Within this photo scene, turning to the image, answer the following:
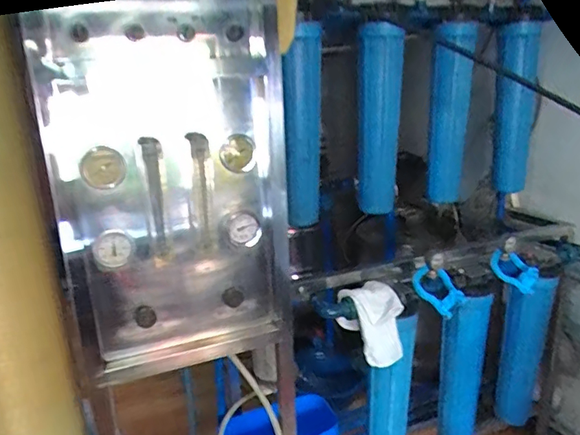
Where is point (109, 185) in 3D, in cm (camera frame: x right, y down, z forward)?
(-29.4, -5.2, 78.4)

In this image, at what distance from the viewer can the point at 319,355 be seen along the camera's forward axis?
225.7 centimetres

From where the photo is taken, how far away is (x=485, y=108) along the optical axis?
2.062 metres

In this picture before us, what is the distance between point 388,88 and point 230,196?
694mm

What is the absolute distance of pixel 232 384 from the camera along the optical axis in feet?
4.893

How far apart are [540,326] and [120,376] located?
1262mm

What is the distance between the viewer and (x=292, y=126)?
126.2 cm

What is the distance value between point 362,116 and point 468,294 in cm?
59.6

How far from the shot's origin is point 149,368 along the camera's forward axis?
874 millimetres

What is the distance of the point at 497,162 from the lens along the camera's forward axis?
5.753 feet

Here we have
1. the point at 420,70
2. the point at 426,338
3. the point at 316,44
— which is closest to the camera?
the point at 316,44

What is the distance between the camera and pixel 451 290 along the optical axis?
1264mm

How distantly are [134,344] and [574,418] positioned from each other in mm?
1727

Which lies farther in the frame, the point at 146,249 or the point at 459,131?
the point at 459,131

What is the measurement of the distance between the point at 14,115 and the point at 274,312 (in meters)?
0.576

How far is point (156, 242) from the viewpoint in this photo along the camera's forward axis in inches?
32.72

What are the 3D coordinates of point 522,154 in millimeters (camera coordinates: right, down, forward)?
(832, -226, 1717)

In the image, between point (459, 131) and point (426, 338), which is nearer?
point (459, 131)

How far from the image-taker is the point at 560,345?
5.840 ft

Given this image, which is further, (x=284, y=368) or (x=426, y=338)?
(x=426, y=338)

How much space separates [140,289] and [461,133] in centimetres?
112.4

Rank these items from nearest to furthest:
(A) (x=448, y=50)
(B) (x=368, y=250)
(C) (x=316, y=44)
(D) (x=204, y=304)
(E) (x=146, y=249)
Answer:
(E) (x=146, y=249) → (D) (x=204, y=304) → (C) (x=316, y=44) → (A) (x=448, y=50) → (B) (x=368, y=250)

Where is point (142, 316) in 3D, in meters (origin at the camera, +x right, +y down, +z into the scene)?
(-0.261, 0.175, 0.849)
